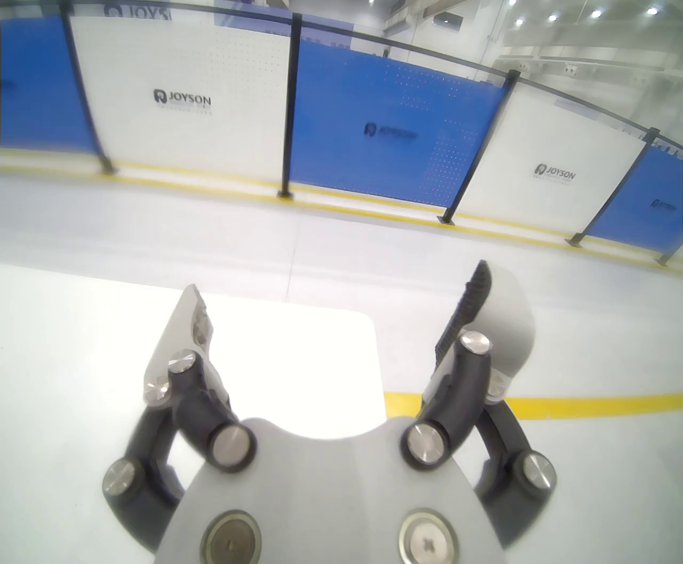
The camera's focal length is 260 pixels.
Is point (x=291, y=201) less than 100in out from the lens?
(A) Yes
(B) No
A
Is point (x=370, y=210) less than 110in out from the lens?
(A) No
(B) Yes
B
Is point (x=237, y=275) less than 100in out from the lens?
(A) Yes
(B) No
A
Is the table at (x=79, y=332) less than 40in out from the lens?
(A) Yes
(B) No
A
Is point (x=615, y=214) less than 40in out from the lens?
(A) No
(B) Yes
A
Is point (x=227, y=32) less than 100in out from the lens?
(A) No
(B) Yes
B
